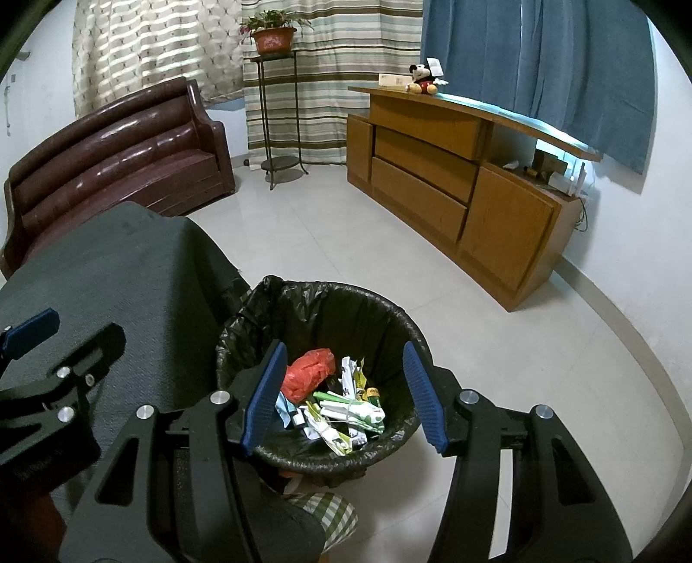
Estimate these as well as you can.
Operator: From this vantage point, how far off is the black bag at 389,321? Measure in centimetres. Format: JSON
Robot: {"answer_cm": 30.7}
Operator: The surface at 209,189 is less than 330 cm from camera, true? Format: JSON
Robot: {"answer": true}
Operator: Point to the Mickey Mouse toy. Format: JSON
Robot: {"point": [424, 80]}
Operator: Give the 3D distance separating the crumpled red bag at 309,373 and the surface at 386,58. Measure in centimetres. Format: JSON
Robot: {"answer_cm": 181.4}
